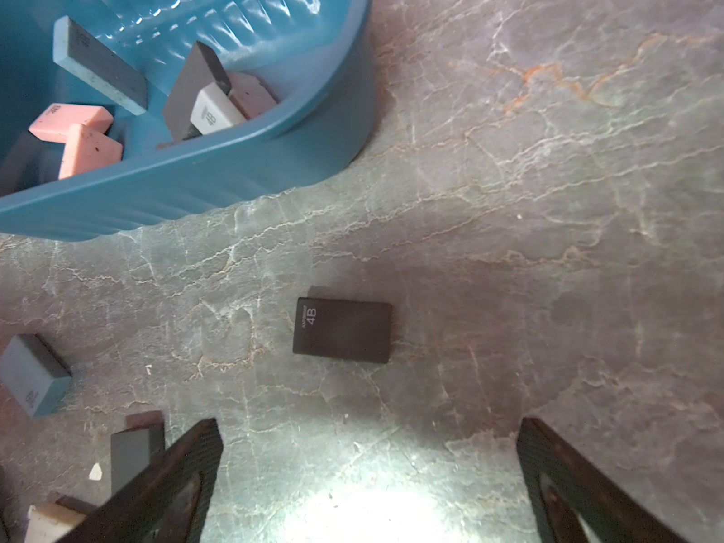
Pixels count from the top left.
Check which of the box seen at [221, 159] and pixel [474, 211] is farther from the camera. Pixel [474, 211].
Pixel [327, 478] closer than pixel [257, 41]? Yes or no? Yes.
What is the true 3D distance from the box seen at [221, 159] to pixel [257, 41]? 119 millimetres.
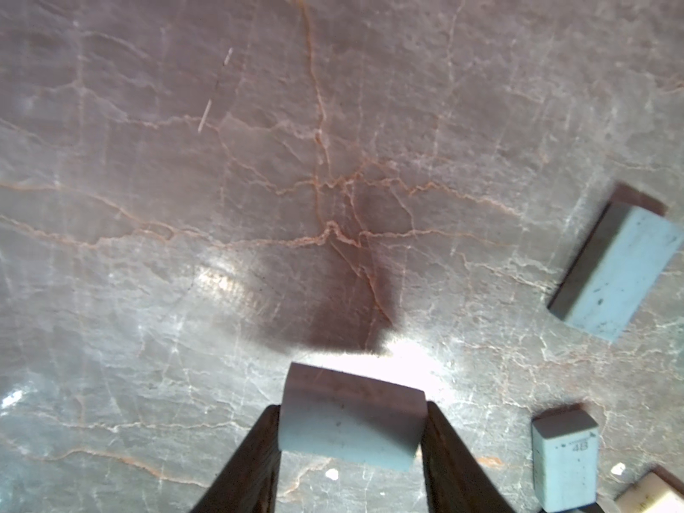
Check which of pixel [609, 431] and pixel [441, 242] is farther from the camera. Pixel [609, 431].
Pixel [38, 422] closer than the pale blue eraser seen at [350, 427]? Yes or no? No.
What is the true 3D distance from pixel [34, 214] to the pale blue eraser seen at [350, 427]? 122 millimetres.
